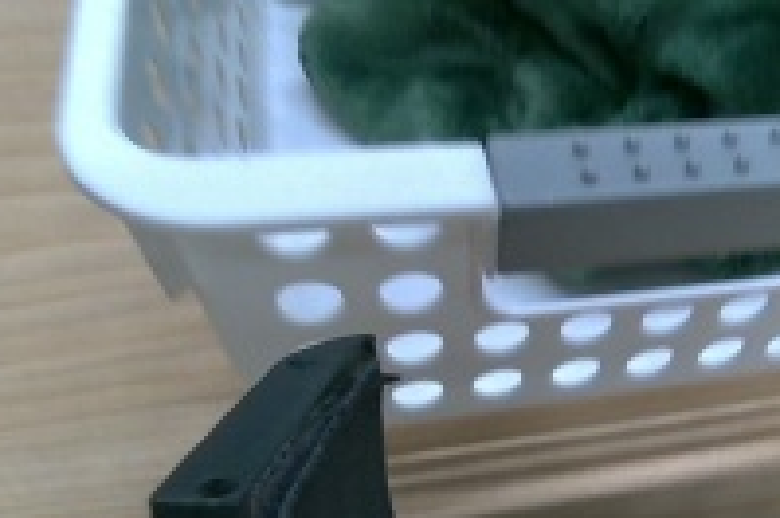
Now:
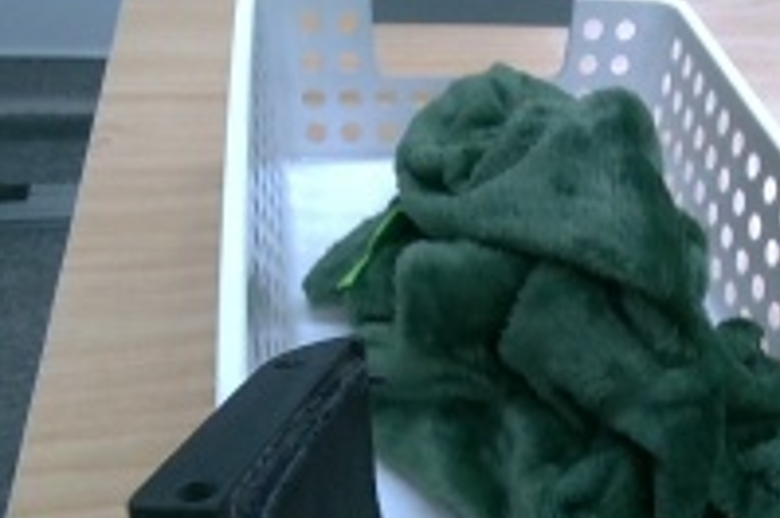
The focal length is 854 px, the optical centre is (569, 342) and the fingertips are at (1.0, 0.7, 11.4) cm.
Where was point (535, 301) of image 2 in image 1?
out of view
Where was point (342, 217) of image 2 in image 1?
out of view
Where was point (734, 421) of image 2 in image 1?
out of view
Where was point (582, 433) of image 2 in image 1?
[615, 90]
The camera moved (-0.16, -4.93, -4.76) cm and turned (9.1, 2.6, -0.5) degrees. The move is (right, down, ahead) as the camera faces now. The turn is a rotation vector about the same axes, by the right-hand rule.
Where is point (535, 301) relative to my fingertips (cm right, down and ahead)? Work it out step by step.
Match in image 1: out of view, so can't triangulate
Estimated depth: about 21.9 cm
Right of the camera = (x - centre x) * depth / focal length = (535 - 569) * 21.9 / 854 = -0.9 cm
Down from the camera = (y - centre y) * depth / focal length = (301 - 342) * 21.9 / 854 = -1.1 cm
Offset = (right, down, depth) - fingertips = (-0.9, -1.1, 21.9) - (1.0, 0.7, 11.4) = (-1.9, -1.8, 10.5) cm
Between the fingers? no
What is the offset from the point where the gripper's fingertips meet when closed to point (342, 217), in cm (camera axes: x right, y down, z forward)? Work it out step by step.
Match in image 1: out of view, so can't triangulate
Estimated depth: about 33.3 cm
Right of the camera = (x - centre x) * depth / focal length = (342 - 569) * 33.3 / 854 = -8.9 cm
Down from the camera = (y - centre y) * depth / focal length = (217 - 342) * 33.3 / 854 = -4.9 cm
Offset = (right, down, depth) - fingertips = (-8.9, -4.9, 33.3) - (1.0, 0.7, 11.4) = (-9.9, -5.6, 21.9) cm
Between the fingers? no
